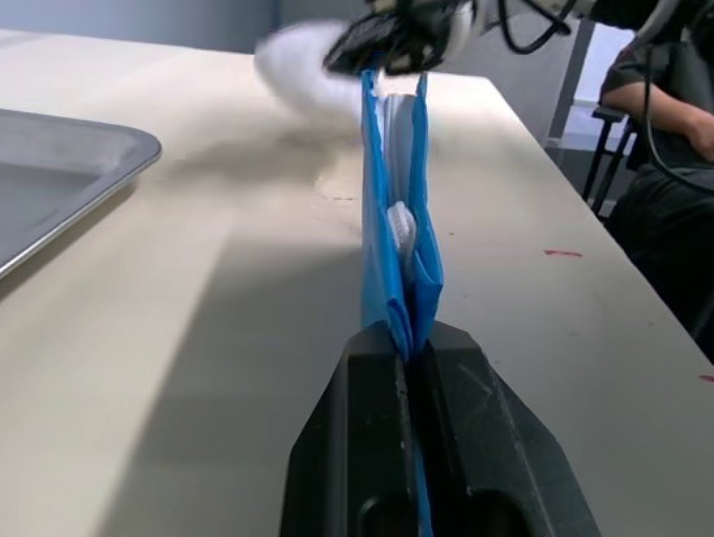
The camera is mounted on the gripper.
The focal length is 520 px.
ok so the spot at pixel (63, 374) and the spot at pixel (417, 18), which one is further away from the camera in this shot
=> The spot at pixel (417, 18)
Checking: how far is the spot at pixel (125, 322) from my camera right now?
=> About 19.1 cm
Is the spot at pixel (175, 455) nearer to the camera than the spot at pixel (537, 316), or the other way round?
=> The spot at pixel (175, 455)
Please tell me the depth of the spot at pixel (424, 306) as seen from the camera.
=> About 8.3 cm
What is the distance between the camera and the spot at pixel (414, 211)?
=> About 10.3 cm
